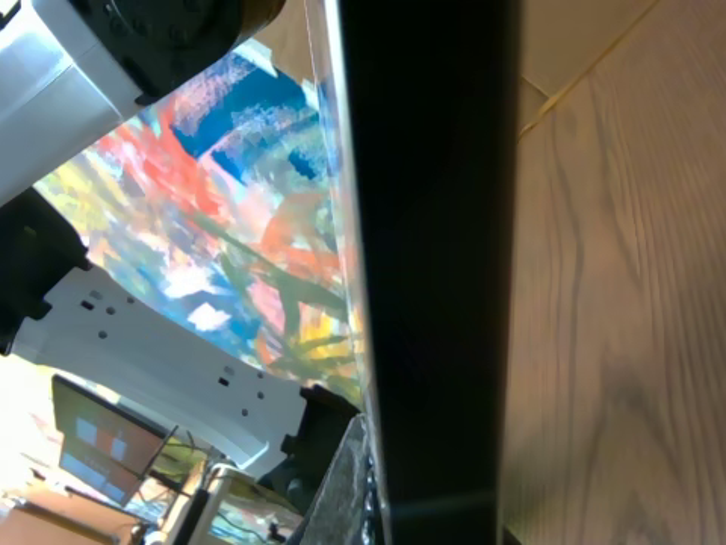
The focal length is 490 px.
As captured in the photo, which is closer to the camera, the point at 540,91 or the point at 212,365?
the point at 212,365

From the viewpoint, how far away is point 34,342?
0.319m

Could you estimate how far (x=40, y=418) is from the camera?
2522mm

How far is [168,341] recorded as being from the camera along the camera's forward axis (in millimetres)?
364

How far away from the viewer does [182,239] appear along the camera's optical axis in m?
1.179

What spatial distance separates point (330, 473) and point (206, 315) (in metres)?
1.372

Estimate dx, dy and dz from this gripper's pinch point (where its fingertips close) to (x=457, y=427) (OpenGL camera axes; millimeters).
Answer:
(6, 18, 43)

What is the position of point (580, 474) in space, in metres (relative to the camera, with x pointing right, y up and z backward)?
(0.148, -0.137, -0.327)

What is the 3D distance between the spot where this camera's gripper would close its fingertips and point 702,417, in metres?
0.262

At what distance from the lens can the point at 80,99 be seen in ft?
0.680

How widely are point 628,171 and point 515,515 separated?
0.325m

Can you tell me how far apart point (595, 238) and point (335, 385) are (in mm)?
1099

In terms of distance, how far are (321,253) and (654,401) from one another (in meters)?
0.841

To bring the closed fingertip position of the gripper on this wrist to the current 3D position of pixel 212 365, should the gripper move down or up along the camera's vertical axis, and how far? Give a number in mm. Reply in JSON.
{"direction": "down", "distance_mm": 35}

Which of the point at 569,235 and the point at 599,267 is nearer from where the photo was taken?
the point at 599,267

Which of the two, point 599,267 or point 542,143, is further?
point 542,143

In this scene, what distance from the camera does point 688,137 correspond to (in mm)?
403

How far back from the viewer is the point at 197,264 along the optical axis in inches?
48.19

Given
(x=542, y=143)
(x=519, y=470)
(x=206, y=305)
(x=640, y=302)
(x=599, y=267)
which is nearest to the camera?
(x=640, y=302)

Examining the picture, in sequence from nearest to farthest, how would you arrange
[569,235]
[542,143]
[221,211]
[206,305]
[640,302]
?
[640,302] → [569,235] → [542,143] → [221,211] → [206,305]

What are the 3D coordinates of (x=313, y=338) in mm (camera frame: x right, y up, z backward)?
(-129, -176, -1322)

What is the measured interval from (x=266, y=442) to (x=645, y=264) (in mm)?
320

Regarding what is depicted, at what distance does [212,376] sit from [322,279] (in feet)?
2.566

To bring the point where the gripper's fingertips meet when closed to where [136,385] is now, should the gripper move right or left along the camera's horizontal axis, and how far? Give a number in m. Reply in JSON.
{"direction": "left", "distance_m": 0.160}

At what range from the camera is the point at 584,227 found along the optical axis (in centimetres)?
47.5

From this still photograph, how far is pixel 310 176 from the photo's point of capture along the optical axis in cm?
95.1

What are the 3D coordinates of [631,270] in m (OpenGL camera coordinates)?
(0.216, 0.002, -0.384)
